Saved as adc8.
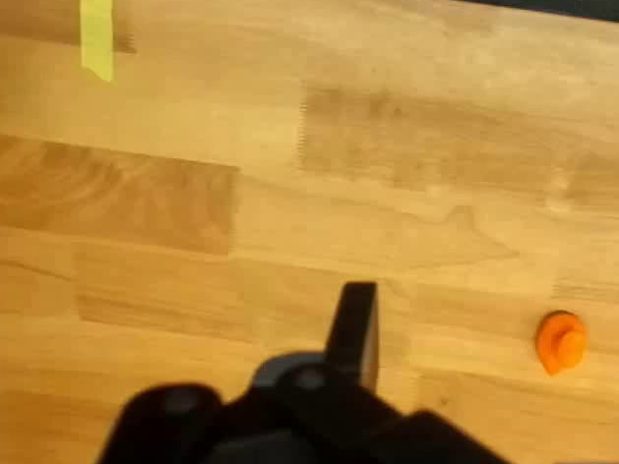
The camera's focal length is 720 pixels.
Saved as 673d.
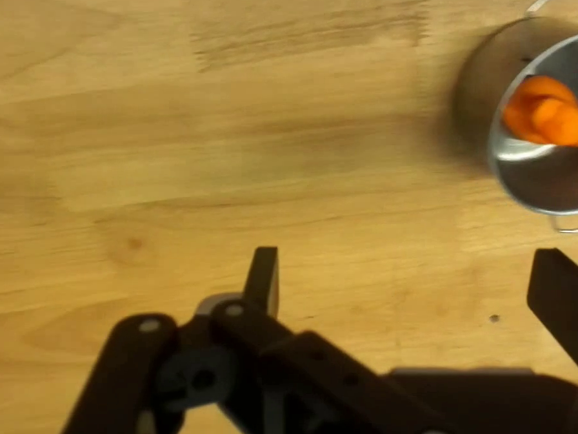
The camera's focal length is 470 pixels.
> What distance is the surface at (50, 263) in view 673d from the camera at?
Approximately 35.1cm.
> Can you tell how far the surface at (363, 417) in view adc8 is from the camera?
About 10.4cm.
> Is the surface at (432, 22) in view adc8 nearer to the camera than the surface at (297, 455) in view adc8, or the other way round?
Looks like the surface at (297, 455) in view adc8.
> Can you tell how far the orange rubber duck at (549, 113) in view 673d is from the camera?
23.8cm or so.
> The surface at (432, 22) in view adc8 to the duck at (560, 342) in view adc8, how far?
About 27.3cm, straight-line.
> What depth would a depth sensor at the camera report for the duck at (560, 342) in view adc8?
Roughly 56.2cm from the viewpoint.
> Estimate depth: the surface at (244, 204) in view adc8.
That's 60.5cm.
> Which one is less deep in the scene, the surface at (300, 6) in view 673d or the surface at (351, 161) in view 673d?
The surface at (300, 6) in view 673d.
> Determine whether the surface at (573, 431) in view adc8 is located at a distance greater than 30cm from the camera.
Yes.
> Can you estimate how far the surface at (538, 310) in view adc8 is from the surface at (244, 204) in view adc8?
Straight line: 25.6cm.
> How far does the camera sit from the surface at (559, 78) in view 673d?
Maybe 27.4cm.
